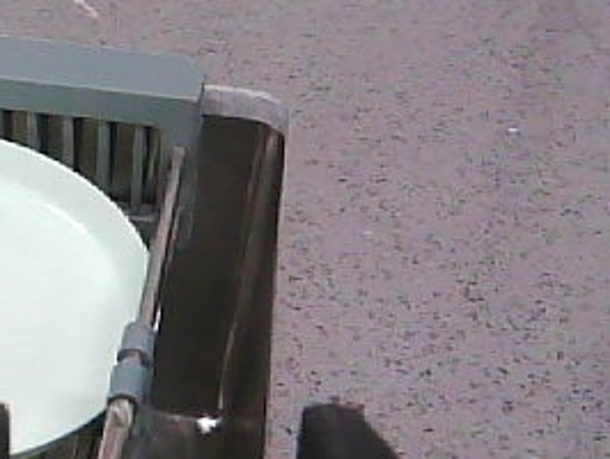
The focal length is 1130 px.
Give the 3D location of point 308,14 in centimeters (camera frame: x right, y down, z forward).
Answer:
(0.3, -11.0, 57.9)

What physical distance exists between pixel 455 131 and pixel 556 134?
4.4cm

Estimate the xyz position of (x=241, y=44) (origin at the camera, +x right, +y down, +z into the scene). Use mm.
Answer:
(-30, -90, 547)

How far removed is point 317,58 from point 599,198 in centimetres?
15.0

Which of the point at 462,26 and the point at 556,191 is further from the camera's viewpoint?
the point at 462,26

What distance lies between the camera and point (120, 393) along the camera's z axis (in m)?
0.369

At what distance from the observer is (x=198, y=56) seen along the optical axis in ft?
1.745

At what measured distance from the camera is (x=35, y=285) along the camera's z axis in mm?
461

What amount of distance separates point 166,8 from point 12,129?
0.110 meters

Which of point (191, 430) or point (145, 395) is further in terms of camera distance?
point (191, 430)

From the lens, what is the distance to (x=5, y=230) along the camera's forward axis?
483mm

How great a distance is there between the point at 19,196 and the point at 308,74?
5.77 inches

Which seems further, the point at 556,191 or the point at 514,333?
the point at 556,191

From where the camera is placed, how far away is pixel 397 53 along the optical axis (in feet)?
1.819

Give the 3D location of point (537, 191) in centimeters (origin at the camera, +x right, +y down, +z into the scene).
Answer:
(9.4, -1.5, 46.8)

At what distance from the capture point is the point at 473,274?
16.51 inches

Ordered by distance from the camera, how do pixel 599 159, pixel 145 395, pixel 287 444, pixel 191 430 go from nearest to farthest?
pixel 287 444, pixel 145 395, pixel 599 159, pixel 191 430

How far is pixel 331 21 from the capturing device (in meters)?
0.577

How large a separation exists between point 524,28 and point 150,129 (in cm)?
20.6

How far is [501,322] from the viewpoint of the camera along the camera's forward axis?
400 millimetres

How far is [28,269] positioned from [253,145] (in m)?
0.121

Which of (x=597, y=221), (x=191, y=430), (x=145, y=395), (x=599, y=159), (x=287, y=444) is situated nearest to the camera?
(x=287, y=444)

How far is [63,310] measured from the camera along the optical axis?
1.484 feet
